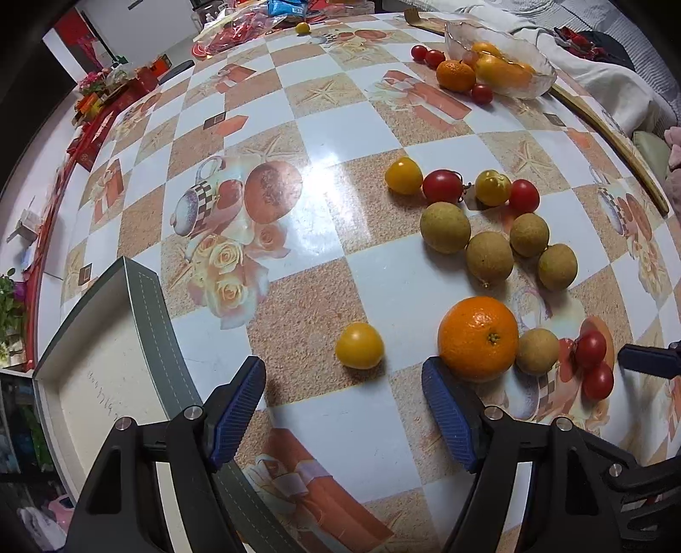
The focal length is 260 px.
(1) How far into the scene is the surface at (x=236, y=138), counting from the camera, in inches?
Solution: 7.3 in
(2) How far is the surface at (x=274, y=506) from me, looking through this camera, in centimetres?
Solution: 10.9 cm
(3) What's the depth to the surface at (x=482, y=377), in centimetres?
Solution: 9.6 cm
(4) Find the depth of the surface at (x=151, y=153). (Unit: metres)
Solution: 0.205 m
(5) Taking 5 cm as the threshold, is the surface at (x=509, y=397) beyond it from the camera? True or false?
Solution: True
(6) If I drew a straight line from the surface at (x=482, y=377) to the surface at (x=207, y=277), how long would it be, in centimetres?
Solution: 16.1 cm
